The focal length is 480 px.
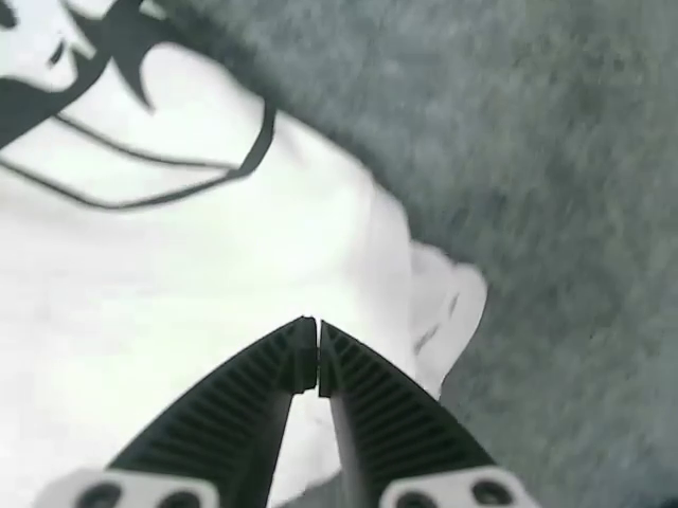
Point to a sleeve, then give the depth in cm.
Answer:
[457,307], 19.5 cm

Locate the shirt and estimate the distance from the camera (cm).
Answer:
(212, 265), 17.2 cm

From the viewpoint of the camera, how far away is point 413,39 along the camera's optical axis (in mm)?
172

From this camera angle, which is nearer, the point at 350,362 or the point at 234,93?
the point at 350,362

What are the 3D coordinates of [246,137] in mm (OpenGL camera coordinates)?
(-32, 40, -172)

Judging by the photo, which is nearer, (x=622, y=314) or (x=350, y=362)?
(x=350, y=362)

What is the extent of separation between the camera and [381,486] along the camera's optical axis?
0.08m

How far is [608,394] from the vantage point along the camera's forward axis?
8.52 inches

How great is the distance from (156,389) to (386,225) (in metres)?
0.11

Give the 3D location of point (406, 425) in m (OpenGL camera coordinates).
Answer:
(0.014, -0.034, -0.092)

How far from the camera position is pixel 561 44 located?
180mm

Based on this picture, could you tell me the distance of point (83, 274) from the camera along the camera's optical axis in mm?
174

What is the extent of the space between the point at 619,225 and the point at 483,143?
69mm

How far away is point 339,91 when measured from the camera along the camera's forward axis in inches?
6.78

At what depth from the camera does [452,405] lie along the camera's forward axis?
0.678 feet

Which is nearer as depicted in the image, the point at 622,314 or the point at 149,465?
the point at 149,465

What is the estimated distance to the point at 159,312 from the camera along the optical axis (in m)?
0.18

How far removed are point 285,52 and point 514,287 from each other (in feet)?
0.42

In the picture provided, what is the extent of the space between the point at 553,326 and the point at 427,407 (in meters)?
0.13
